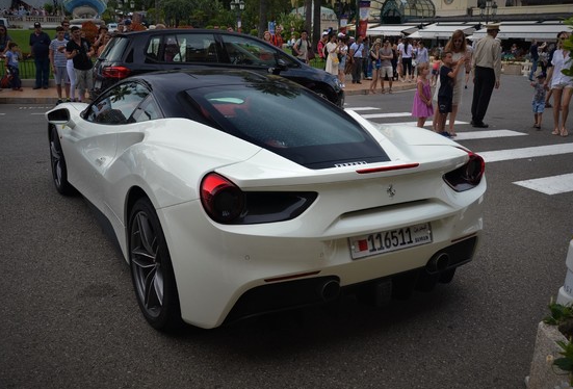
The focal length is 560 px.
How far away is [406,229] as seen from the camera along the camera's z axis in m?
2.98

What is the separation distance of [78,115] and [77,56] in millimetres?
8974

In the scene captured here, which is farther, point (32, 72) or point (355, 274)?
point (32, 72)

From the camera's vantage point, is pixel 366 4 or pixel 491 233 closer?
pixel 491 233

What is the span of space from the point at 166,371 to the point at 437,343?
1.52m

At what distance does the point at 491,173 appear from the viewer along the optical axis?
7.62 metres

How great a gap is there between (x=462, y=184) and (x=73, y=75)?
12.6 meters

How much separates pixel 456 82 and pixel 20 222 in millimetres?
7414

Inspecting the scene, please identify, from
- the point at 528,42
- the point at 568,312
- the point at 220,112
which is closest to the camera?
the point at 568,312

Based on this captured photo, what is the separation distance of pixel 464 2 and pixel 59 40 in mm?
69186

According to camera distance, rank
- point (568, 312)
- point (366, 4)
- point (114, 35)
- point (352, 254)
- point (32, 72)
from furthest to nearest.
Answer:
point (366, 4) > point (32, 72) > point (114, 35) > point (352, 254) > point (568, 312)

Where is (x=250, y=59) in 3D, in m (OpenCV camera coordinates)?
(-0.65, -2.39, 9.86)

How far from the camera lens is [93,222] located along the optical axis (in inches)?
207

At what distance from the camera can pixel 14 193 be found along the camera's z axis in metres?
6.22

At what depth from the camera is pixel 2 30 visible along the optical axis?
1717 centimetres

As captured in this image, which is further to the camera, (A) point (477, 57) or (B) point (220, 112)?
(A) point (477, 57)

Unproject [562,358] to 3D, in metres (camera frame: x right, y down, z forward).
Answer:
(1.07, 0.64, 2.16)

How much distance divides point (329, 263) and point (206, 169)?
0.78 m

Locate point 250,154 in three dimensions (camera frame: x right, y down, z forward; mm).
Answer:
(-194, -214, 2974)

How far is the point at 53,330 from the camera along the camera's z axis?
332 centimetres

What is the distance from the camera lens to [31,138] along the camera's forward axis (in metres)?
9.63

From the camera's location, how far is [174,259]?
287cm

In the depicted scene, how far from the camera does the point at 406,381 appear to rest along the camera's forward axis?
9.31 feet
